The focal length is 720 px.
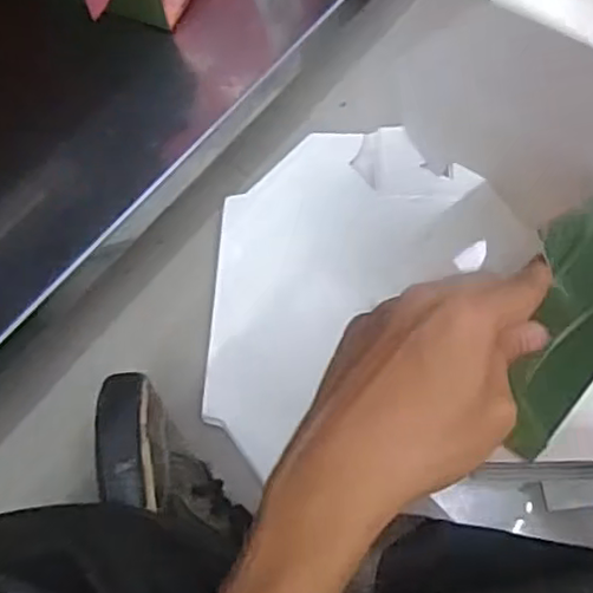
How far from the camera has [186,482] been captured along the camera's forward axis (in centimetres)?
46.1

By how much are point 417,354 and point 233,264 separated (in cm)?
29.8

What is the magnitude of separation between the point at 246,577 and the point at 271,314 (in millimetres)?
293

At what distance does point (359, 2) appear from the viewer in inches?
22.65

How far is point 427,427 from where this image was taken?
28.4 centimetres

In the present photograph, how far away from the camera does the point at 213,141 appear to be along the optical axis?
1.562 feet

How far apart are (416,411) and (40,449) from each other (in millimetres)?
366

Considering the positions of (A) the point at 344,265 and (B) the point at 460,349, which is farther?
(A) the point at 344,265

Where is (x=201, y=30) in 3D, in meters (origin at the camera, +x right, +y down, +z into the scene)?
(-0.070, -0.196, 0.513)

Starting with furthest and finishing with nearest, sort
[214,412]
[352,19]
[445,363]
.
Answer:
[352,19]
[214,412]
[445,363]

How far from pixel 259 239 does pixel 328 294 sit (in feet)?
0.229

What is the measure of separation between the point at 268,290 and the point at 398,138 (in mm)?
156

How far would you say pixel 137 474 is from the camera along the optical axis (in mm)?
453

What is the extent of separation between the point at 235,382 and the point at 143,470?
4.37 inches

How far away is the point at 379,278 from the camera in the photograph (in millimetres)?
569

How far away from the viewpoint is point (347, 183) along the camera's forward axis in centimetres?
58.2

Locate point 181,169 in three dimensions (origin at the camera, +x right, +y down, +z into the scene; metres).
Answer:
(-0.075, -0.083, 0.468)

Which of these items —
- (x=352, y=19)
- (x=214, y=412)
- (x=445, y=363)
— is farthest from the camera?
(x=352, y=19)

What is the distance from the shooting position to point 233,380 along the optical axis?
1.771 ft

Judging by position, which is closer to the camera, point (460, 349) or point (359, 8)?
point (460, 349)

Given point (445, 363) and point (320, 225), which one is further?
point (320, 225)

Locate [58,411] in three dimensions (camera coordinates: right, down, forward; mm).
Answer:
(-172, 80, 559)

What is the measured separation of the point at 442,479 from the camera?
286mm
